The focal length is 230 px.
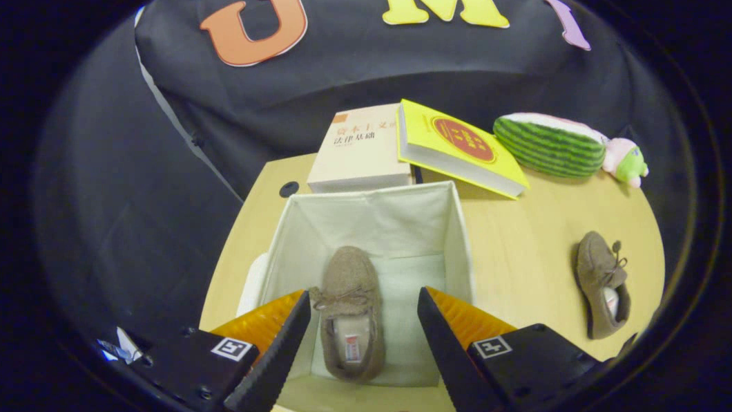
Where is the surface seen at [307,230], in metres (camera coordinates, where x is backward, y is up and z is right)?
(-0.275, -0.035, -0.073)

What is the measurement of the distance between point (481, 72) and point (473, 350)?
684 mm

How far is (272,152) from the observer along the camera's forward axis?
0.69 meters

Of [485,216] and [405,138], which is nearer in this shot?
[405,138]

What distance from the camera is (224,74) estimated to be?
0.46 meters

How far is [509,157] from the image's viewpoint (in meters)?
0.40

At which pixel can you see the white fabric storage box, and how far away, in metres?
[459,228], 0.196 metres

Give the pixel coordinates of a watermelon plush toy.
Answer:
(552,144)

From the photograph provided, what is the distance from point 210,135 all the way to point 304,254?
69.0 cm

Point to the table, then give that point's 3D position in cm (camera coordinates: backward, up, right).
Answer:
[528, 228], at (-33.3, -4.5, 29.5)

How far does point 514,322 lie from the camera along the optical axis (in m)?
0.24

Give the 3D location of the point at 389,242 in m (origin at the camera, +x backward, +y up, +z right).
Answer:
(-0.310, -0.058, 0.033)

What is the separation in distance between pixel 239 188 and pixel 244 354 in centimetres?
89.7

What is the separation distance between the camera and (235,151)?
2.228 feet

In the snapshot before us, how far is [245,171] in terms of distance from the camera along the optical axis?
74.5cm

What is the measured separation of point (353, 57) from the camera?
461 millimetres

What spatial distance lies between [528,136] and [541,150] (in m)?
0.04

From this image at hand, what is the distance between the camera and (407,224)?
0.882ft

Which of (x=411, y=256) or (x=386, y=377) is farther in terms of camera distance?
(x=411, y=256)
